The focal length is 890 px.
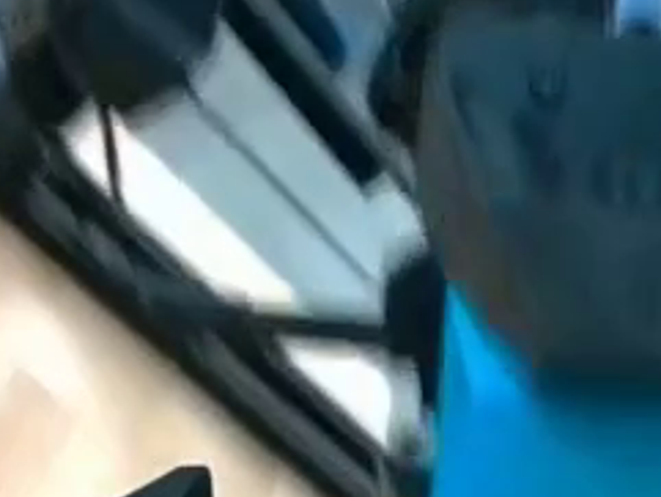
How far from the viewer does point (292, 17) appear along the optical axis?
943 mm

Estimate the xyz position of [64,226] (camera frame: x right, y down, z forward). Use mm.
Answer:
(-156, -11, 545)

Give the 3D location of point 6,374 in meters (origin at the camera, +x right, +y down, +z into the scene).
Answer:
(-0.166, 0.066, 0.469)

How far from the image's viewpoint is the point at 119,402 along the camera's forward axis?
1.701 feet

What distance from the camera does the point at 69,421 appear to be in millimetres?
480

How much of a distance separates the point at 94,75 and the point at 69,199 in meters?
0.11

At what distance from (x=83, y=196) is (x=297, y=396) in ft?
0.64

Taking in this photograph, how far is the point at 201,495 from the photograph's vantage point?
0.334 ft

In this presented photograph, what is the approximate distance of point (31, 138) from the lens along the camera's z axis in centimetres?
53.3

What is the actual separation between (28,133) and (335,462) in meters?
0.29

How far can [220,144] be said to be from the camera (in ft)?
8.24

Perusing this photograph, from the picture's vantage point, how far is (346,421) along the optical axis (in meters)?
0.66

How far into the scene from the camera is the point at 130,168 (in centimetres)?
65.3

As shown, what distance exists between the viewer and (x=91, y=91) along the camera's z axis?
500 millimetres

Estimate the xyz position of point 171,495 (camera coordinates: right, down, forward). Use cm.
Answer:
(-1.7, 2.7, 9.5)

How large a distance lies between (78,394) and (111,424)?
0.96 inches
